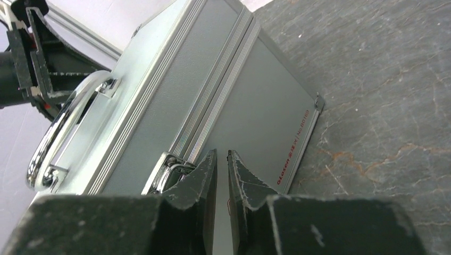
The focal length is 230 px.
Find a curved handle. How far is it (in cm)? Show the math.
Position in the image: (42, 172)
Opposite edges: (35, 190), (94, 72)
Span in pixels = sqrt((94 - 35)^2 + (190 - 72)^2) = 132 px
True span: about 8.6 cm
Distance from the camera = focal length * true span / span in pixels = 230 * 8.6 / 132 = 15.0 cm
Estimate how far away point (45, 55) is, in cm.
23.3
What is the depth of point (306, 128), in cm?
21.7
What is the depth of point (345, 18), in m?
0.263
